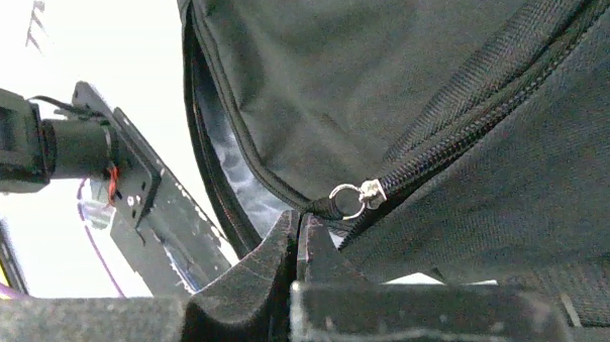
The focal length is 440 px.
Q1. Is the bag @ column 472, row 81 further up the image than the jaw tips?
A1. Yes.

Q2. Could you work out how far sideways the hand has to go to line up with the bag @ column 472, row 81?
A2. Right: 2.5 inches.

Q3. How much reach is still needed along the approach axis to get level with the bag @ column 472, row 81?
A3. 2.1 inches.

